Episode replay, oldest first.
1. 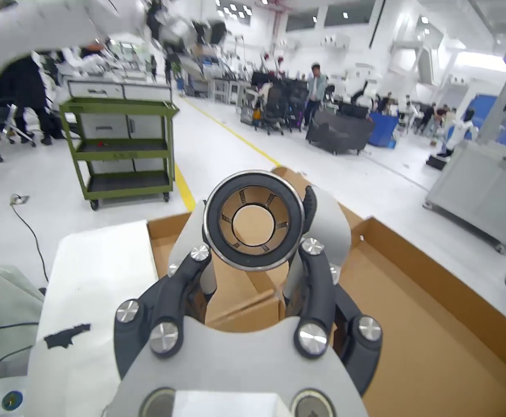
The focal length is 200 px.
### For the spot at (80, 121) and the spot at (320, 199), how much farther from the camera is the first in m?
1.25

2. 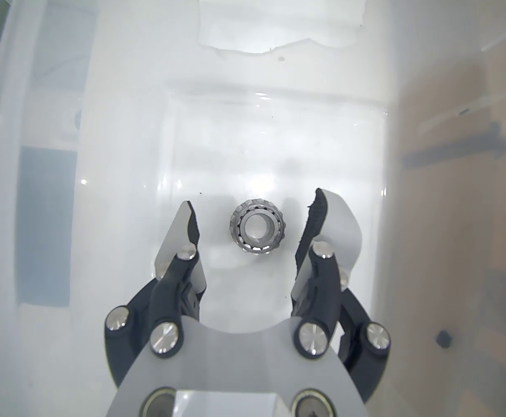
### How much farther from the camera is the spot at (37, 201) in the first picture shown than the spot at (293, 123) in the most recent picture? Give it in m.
1.29

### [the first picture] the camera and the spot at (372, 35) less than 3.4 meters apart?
no

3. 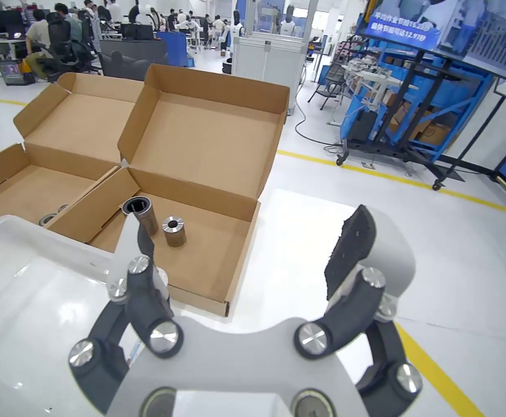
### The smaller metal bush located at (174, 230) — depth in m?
0.35

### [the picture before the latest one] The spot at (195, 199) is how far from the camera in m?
0.14

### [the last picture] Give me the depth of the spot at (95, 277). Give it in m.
0.32

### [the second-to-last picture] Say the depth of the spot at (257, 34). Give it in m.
0.14

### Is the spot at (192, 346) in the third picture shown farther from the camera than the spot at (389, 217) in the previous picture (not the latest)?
no

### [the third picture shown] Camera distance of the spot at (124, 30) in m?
2.80

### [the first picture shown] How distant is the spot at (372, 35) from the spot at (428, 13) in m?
1.51

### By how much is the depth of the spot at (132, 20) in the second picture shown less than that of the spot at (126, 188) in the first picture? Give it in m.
1.40

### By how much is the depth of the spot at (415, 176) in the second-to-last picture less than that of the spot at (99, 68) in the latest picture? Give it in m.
3.45

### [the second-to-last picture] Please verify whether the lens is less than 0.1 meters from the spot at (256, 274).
no

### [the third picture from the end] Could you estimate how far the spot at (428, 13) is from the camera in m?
4.47

